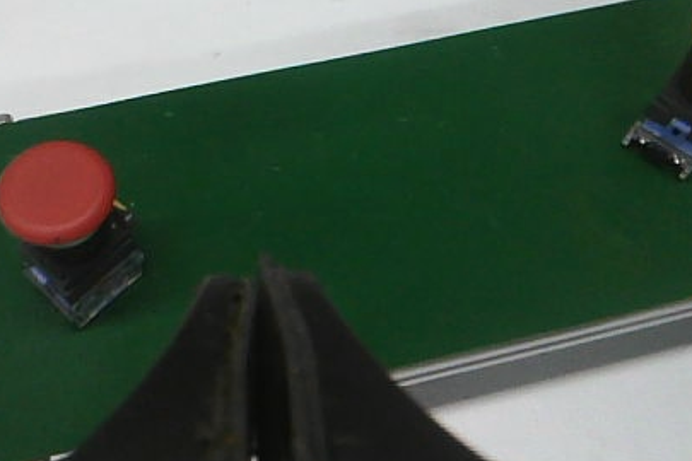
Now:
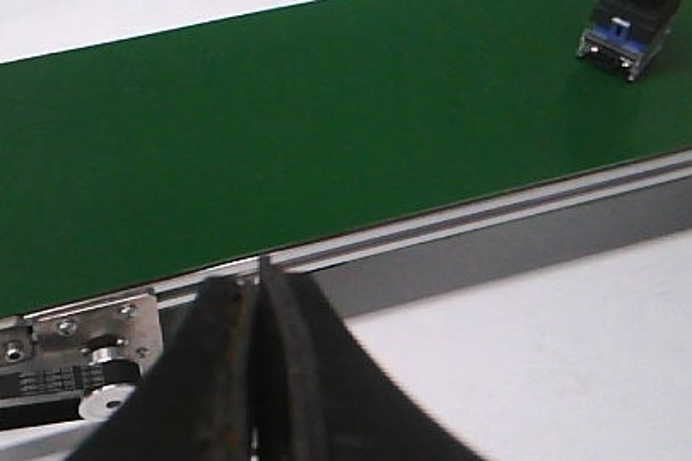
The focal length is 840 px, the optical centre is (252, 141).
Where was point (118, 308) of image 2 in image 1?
hidden
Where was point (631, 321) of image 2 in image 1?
out of view
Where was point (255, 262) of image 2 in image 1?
hidden
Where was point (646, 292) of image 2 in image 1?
out of view
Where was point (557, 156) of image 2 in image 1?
[645, 279]
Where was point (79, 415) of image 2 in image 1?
out of view
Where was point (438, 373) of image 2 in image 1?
out of view
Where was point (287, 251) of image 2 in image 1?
hidden
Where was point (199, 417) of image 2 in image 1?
on the gripper
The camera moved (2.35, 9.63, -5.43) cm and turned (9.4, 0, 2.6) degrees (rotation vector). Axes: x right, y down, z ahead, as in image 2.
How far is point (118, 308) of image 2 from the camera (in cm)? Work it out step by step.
Match in image 1: hidden, so can't triangulate
Estimated depth ≈ 34.3 cm
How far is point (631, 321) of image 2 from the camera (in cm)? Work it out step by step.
Match in image 1: out of view, so can't triangulate
Estimated depth ≈ 40.7 cm
